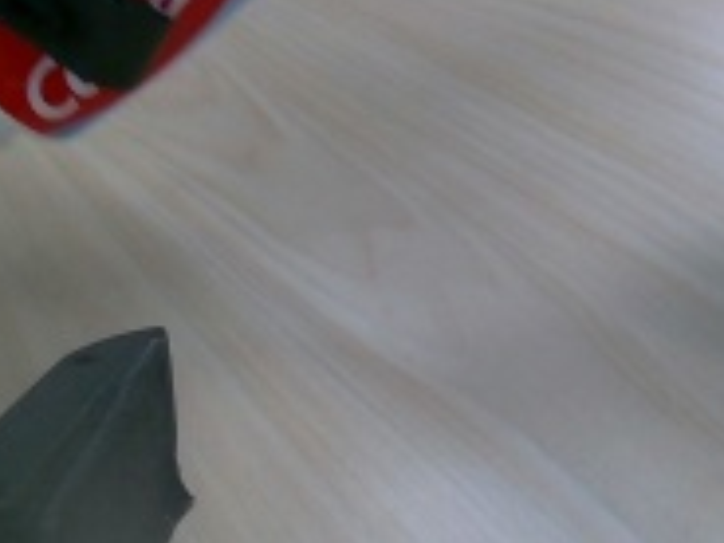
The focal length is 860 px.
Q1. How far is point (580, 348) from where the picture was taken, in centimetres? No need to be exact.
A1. Around 21 centimetres

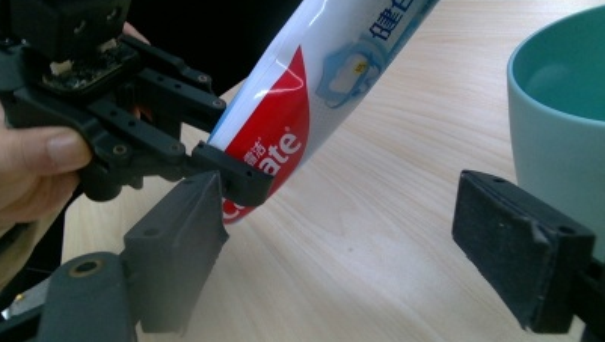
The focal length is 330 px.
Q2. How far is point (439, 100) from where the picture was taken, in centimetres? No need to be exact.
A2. Around 30 centimetres

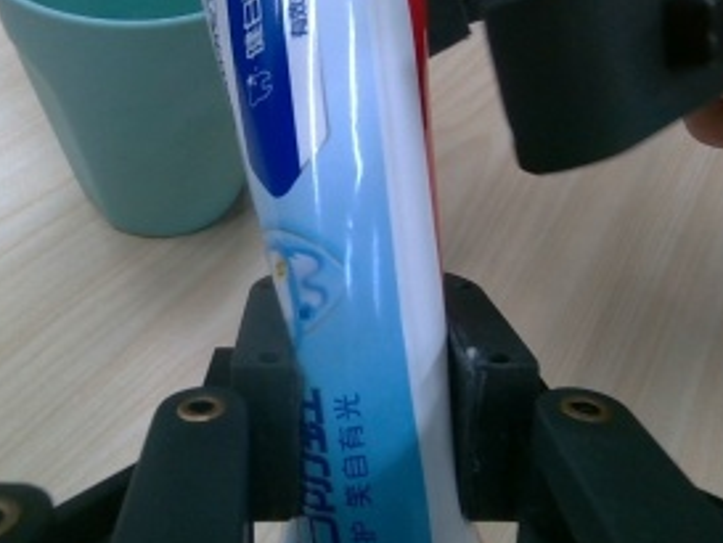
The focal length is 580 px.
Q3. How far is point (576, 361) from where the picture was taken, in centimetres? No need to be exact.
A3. Around 24 centimetres

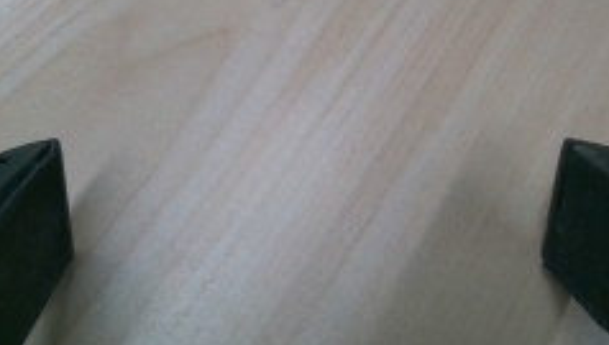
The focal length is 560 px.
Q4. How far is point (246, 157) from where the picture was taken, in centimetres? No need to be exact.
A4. Around 11 centimetres

